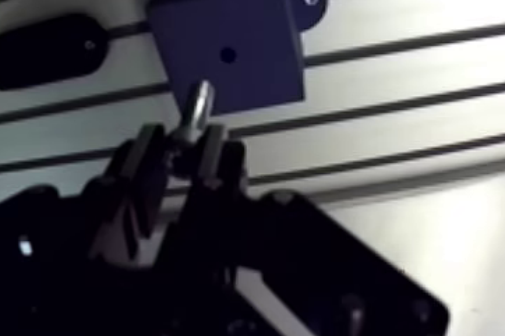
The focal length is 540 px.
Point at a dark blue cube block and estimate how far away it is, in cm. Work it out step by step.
Location: (222, 24)
Endpoints: (157, 49), (293, 21)
Span in the image = √((293 − 157)² + (49 − 21)²) = 139 px
Physical span ≈ 7.6 cm
Depth = focal length × physical span ÷ span in the image = 540 × 7.6 ÷ 139 = 29.5 cm
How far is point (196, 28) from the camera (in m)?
0.28
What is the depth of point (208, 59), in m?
0.29
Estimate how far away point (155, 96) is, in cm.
39.4
